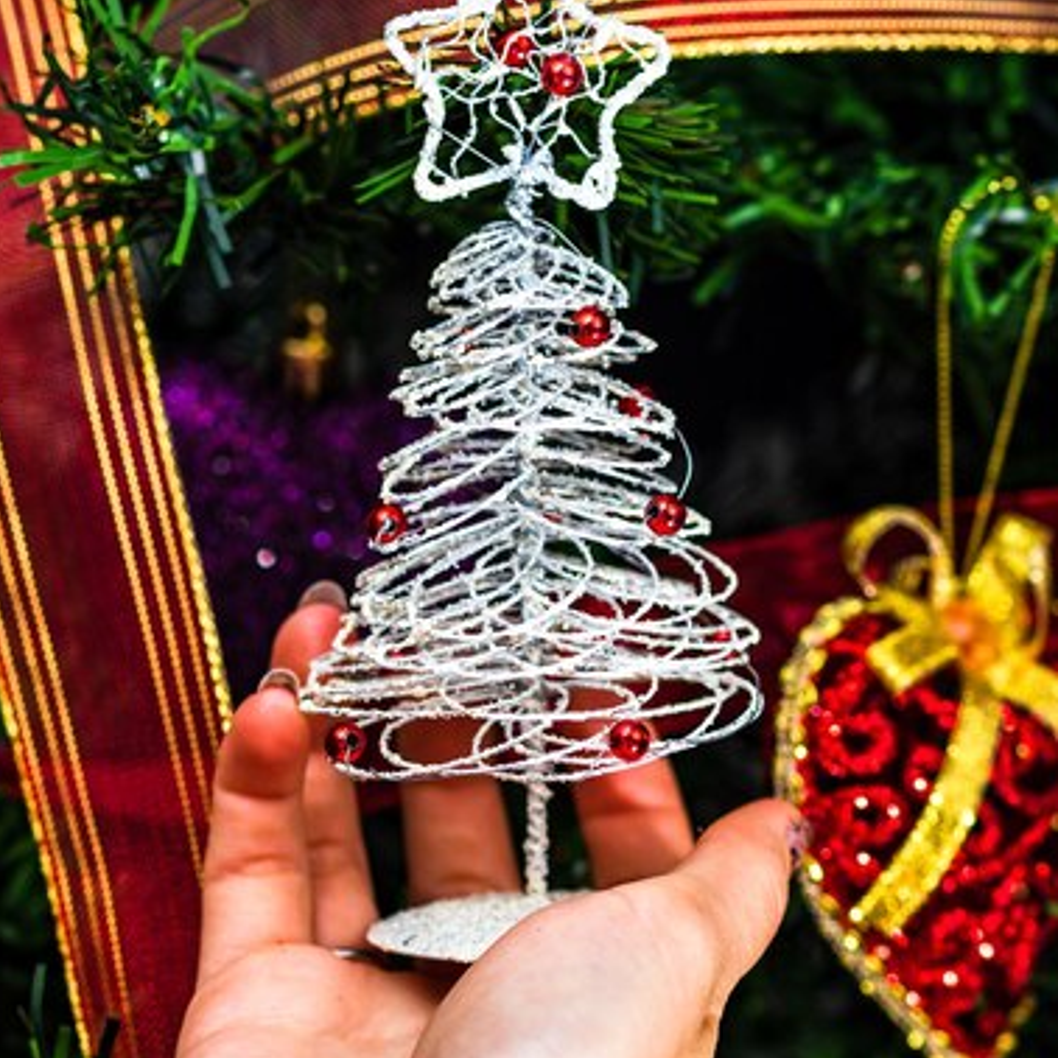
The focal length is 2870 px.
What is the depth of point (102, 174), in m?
0.49
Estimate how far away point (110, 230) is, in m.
0.51
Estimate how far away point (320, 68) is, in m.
0.52
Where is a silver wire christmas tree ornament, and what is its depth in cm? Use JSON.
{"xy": [530, 463], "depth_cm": 47.3}
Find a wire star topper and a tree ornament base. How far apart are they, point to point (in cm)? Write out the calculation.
Wire star topper: at (524, 85), depth: about 47.3 cm
Tree ornament base: at (457, 925), depth: about 49.1 cm
Gap across the image: about 14.2 cm
Depth gap = 49.1 - 47.3 = 1.8 cm
Distance = sqrt(gap across the image^2 + depth gap^2) = sqrt(14.2^2 + 1.8^2) = 14.3 cm
